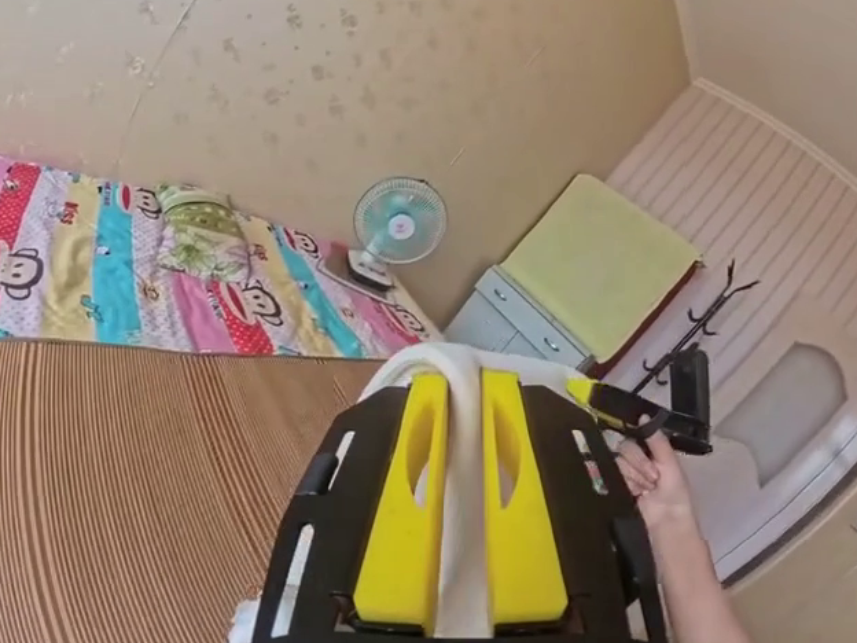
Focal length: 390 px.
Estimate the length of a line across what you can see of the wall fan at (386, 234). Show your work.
Actual size ≈ 31.5 cm
Endpoints: (353, 215), (425, 256)
Apparent size = √((425 − 353)² + (256 − 215)²) = 83 px
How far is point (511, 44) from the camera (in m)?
1.31
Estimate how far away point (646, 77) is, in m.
1.89
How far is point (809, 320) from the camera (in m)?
1.81
